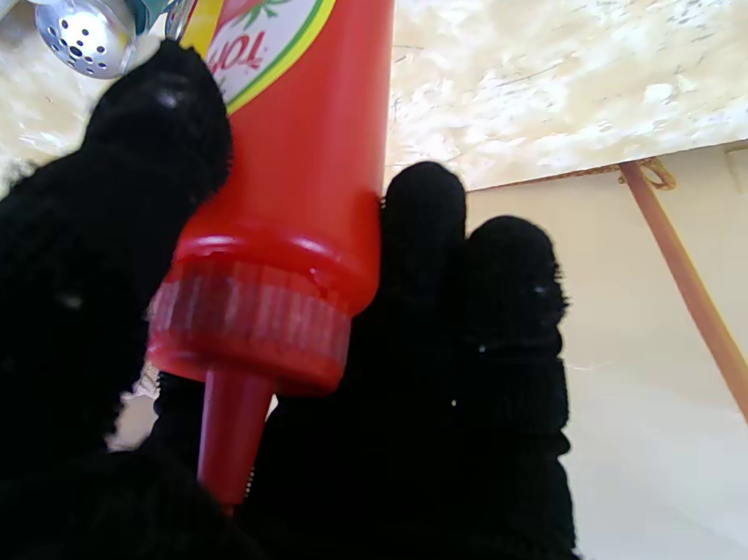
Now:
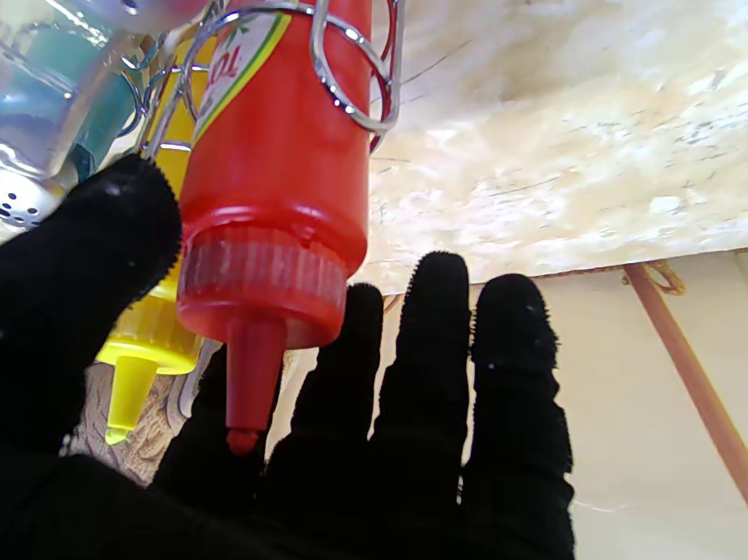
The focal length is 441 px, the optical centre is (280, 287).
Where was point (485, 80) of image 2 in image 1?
out of view
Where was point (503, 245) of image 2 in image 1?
[508, 143]
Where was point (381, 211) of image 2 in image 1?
[395, 106]
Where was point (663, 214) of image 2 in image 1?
[657, 104]
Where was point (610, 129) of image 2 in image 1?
[608, 9]
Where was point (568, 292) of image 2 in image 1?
[568, 193]
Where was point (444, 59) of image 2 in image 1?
out of view
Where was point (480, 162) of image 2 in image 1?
[488, 48]
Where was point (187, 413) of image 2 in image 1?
hidden
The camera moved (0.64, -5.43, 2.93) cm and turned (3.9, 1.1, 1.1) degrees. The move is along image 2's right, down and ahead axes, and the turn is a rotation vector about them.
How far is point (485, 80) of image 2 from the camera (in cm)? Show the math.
Match in image 1: out of view, so can't triangulate
Estimated depth: about 18.4 cm
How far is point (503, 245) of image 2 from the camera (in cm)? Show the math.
Match in image 1: (508, 143)
Lens distortion: small
With the camera's turn undone = (508, 143) rotated by (-3.9, -1.1, -1.1) degrees = (491, 173)
Shift in y = 173 - 245 = -72 px
Pixels from centre = 173 - 287 = -114 px
Depth = (focal length * move down - pixels from centre * move ahead) / shift = (441 * (-5.43) - (-114) * 2.93) / (-72) = (-2394.63 - (-334.02)) / (-72) = -2060.61 / (-72) = 28.6 cm
